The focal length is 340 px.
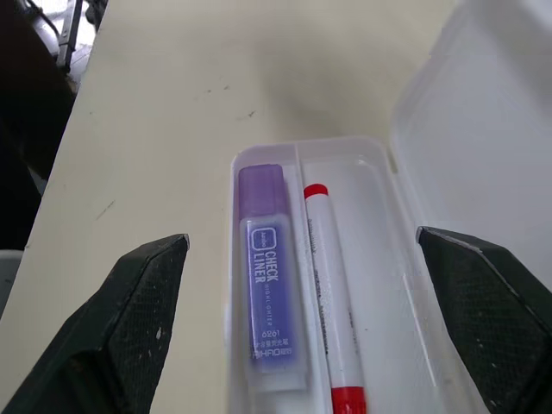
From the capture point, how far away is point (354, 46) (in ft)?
0.946

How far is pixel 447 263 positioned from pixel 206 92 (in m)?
0.239

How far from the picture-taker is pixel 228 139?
24.3 centimetres

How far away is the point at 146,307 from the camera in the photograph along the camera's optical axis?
0.072 metres

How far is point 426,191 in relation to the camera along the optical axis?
178mm

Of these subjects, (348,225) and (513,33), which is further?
(348,225)

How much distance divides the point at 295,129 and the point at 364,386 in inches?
6.51

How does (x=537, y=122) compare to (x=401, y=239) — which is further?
(x=401, y=239)

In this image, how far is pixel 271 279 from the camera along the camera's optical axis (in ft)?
0.512

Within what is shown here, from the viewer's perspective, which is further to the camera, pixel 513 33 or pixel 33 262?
pixel 33 262

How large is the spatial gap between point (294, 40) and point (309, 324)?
25.1 cm

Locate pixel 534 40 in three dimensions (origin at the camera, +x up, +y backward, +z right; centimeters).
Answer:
(5.5, -11.0, 8.6)

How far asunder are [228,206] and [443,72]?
0.445ft

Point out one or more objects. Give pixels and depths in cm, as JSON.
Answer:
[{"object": "red marker", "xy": [332, 305], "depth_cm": 16.5}, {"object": "lavender highlighter", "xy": [272, 285], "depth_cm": 15.4}]

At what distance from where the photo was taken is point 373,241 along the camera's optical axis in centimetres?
18.4

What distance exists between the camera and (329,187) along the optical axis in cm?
20.6

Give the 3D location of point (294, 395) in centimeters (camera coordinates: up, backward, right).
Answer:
(-8.3, -14.8, 1.0)

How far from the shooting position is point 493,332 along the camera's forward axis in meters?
0.069
